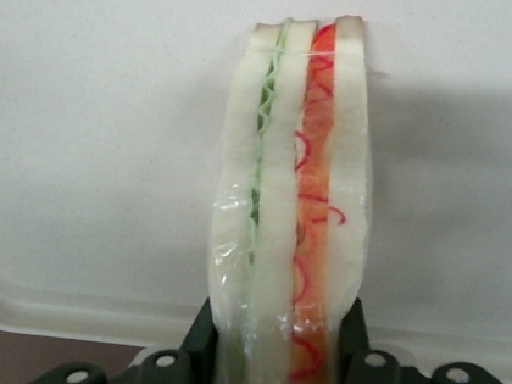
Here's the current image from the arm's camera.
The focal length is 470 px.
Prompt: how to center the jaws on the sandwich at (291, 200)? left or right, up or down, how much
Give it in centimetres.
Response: 0.3 cm to the right and 4.6 cm up.

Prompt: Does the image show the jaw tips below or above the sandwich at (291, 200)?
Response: Below.

